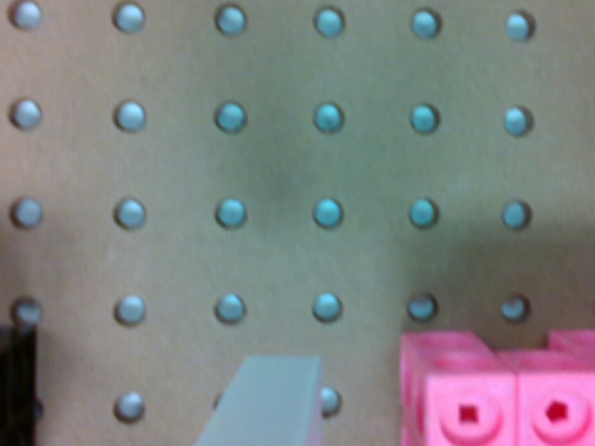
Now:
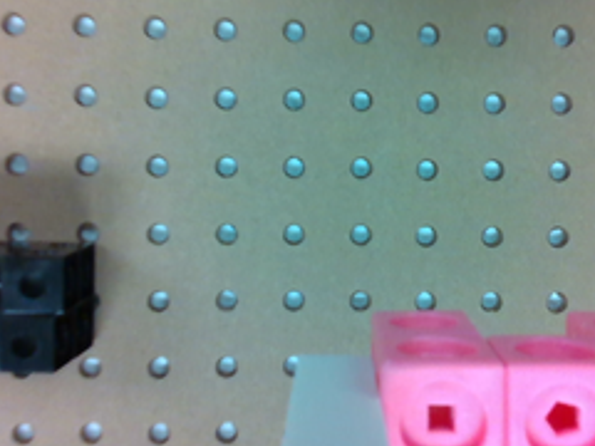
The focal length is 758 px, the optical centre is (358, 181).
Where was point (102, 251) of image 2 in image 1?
[47, 338]
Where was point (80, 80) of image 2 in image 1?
[18, 92]
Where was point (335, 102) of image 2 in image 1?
[383, 124]
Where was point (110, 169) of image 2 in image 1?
[59, 219]
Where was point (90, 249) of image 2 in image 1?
[29, 335]
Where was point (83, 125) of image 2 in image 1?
[21, 155]
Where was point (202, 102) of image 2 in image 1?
[194, 123]
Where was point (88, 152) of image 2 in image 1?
[27, 195]
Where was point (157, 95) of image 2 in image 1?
[130, 113]
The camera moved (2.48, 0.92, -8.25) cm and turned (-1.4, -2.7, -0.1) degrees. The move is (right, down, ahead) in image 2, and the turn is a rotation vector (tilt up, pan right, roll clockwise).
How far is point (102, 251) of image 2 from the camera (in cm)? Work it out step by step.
In image 1: (47, 338)
Lens distortion: small
Corrected for the turn = (47, 338) rotated by (1.4, 2.7, 0.1) degrees = (89, 316)
Disparity in y = 316 - 251 = 65 px
Pixels from centre = 316 - 181 = 135 px
Depth = (focal length * move down - pixels from centre * move ahead) / disparity = (758 * 0.92 - 135 * (-8.25)) / 65 = (697.36 - (-1113.75)) / 65 = 1811.11 / 65 = 27.9 cm
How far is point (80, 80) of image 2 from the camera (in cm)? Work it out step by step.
In image 1: (18, 92)
Lens distortion: small
Corrected for the turn = (18, 92) rotated by (1.4, 2.7, 0.1) degrees = (59, 75)
Disparity in x = 59 - 80 = -21 px
Pixels from centre = 59 - 358 = -299 px
Depth = (focal length * move right - pixels from centre * move ahead) / disparity = (758 * 2.48 - (-299) * (-8.25)) / (-21) = (1879.84 - 2466.75) / (-21) = -586.91 / (-21) = 27.9 cm
